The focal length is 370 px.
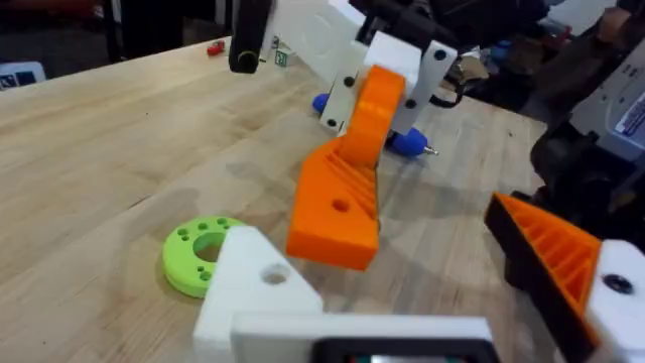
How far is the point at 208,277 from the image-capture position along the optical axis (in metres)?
0.31

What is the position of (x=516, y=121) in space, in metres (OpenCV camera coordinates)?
(0.438, -0.141, 0.815)

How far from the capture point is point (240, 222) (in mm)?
390

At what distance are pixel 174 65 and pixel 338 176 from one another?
64.5 centimetres

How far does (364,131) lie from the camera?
18.3cm

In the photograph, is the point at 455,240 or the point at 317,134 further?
the point at 317,134

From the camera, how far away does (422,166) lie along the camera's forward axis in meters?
0.57

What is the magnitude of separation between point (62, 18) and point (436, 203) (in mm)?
3935

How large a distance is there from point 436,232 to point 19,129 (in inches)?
20.90

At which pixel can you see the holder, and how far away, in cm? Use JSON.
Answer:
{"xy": [260, 292], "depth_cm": 10.7}

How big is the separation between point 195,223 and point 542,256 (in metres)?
0.30

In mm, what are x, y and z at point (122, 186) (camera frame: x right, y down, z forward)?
(-219, 1, 408)

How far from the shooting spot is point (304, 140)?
0.57 meters

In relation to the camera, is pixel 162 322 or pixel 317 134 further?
pixel 317 134

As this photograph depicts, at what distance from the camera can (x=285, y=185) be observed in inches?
18.44

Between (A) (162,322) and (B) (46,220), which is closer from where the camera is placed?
(A) (162,322)

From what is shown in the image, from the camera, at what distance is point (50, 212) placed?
1.176 feet

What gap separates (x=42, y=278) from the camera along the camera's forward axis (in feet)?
0.99
